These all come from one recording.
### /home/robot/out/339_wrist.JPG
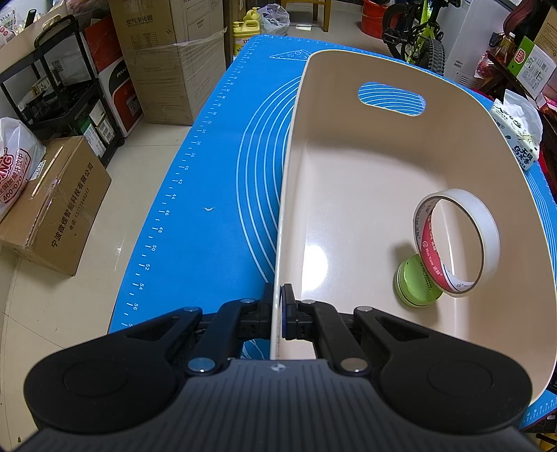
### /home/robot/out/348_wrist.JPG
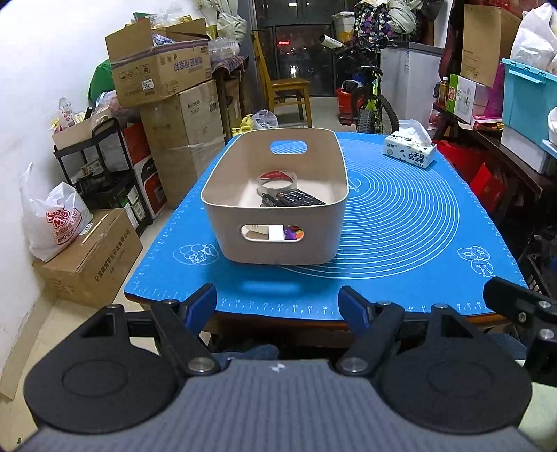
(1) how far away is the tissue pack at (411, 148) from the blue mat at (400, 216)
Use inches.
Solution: 10 in.
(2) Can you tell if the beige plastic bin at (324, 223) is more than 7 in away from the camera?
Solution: Yes.
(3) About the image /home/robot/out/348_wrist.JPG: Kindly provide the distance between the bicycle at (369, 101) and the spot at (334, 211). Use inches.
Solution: 42 in.
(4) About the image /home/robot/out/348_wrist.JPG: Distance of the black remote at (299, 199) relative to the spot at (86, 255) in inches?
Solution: 33 in.
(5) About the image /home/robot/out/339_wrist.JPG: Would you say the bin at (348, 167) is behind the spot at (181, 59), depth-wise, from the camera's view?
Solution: No.
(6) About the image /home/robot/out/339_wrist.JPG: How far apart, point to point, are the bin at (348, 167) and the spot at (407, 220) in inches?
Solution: 3 in.
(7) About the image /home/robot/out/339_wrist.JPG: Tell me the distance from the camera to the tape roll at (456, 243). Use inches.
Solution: 9 in.
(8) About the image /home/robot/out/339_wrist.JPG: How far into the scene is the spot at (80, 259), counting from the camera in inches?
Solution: 26 in.
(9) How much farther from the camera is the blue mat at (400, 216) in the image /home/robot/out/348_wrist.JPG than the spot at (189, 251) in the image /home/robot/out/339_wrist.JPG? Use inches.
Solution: 9 in.
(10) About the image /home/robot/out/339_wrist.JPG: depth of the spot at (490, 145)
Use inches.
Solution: 7 in.
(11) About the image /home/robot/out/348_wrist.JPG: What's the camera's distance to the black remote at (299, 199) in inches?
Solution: 18 in.
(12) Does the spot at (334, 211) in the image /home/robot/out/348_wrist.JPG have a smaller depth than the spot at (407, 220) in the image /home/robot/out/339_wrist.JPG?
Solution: No.
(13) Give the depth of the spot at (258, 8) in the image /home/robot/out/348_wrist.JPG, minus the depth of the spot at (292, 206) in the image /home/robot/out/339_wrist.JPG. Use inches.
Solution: 73 in.
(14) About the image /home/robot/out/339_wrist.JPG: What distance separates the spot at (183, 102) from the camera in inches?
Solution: 33 in.
